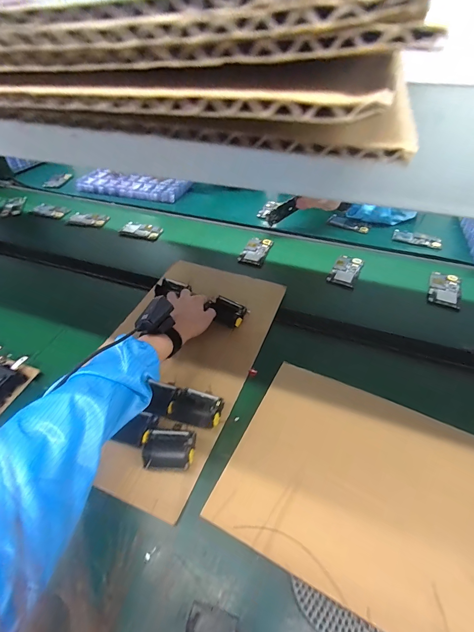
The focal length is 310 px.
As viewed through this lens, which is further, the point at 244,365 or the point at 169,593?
the point at 244,365

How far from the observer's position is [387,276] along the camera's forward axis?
76.2cm

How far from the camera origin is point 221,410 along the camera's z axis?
1.686 ft

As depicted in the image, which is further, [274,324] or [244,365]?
[274,324]

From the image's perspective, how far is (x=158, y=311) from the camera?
0.485 m

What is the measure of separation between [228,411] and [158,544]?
202 mm

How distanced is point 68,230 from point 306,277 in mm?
777

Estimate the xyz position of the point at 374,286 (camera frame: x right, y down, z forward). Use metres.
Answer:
(0.331, -0.071, 0.743)

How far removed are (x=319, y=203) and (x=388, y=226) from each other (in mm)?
250

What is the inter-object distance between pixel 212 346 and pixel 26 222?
0.879m

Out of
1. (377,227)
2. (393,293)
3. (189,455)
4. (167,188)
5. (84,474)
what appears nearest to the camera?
(84,474)

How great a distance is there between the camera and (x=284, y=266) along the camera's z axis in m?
0.816

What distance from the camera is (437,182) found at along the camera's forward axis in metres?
0.135

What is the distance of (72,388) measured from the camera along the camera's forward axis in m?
0.368

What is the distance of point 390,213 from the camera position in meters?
0.917

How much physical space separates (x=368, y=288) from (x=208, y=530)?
1.954 feet

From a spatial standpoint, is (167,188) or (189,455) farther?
(167,188)

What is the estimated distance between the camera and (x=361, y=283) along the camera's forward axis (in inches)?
29.55

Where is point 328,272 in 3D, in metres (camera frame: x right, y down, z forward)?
(0.235, -0.113, 0.795)

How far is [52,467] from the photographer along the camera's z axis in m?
0.310

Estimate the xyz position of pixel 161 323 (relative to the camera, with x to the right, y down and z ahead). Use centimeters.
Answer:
(-11.8, 1.1, 48.4)

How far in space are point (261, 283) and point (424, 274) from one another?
1.340ft

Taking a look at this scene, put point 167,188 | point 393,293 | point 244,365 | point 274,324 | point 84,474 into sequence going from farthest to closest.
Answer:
point 167,188
point 393,293
point 274,324
point 244,365
point 84,474
